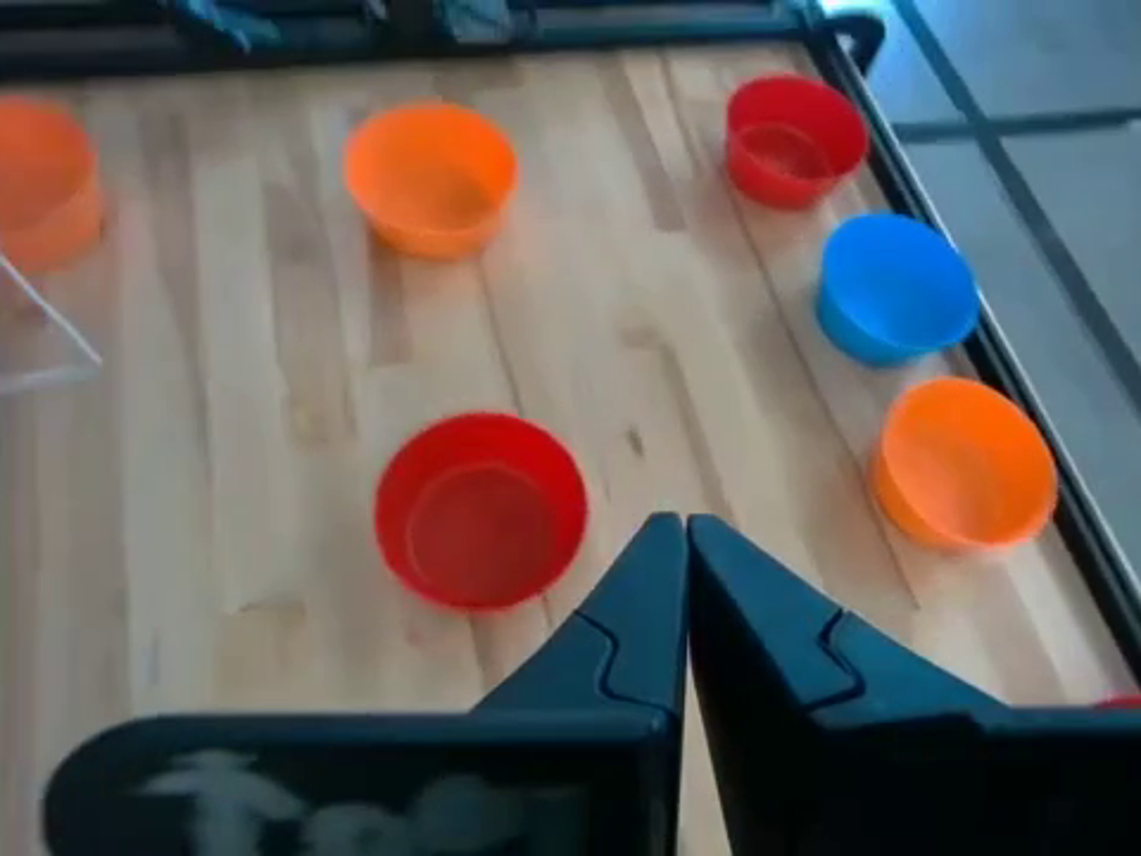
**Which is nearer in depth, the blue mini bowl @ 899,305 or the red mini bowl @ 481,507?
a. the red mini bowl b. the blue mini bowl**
a

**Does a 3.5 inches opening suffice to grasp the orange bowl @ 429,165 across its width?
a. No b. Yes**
a

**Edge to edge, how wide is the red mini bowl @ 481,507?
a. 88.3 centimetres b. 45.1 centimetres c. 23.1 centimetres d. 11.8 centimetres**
d

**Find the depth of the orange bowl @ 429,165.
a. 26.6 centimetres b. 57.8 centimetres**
b

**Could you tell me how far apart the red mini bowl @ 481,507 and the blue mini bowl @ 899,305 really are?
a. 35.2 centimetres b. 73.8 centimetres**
a

